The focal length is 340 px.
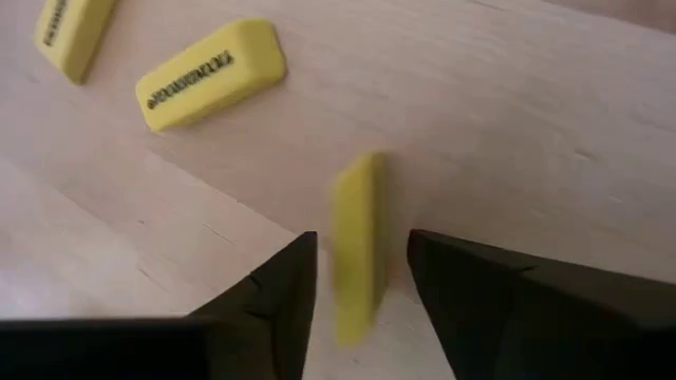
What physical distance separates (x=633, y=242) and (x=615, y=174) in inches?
0.70

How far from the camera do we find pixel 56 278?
18.8 centimetres

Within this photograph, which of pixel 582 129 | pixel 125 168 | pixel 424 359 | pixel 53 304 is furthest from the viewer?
pixel 53 304

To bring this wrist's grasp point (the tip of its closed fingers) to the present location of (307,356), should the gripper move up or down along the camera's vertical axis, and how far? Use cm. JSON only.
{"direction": "down", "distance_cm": 4.6}

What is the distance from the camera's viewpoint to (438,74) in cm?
9.6

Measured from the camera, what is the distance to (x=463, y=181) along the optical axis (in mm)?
99

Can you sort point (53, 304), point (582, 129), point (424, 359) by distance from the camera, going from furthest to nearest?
1. point (53, 304)
2. point (424, 359)
3. point (582, 129)

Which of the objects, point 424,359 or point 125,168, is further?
point 125,168

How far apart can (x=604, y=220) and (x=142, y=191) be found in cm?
16.7

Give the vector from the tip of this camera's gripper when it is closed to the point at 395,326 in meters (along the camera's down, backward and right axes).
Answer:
(0.028, -0.005, 0.009)

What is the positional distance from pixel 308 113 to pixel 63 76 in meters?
0.128

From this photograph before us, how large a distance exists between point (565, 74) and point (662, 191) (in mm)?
36

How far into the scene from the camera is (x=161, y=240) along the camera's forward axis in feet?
0.495

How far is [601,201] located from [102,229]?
0.198 meters

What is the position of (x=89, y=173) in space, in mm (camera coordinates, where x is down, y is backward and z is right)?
(-7, -162, -118)

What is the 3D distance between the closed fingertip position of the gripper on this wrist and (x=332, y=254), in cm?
1.6

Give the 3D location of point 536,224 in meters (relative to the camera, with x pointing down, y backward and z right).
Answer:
(0.010, -0.093, 0.055)

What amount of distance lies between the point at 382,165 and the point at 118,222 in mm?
130

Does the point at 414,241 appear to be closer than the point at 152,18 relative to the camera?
Yes

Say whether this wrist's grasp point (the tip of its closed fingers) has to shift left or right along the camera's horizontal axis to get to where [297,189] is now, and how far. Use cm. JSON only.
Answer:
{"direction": "left", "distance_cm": 2.4}

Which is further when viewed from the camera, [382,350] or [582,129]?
[382,350]

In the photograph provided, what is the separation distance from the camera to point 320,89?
0.362 ft

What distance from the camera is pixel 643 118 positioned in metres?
0.081

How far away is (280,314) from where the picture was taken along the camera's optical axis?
6.6 centimetres

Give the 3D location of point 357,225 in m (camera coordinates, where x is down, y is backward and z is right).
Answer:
(0.012, -0.109, 0.007)

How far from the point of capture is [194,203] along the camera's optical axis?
0.458ft

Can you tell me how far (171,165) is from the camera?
0.141 metres
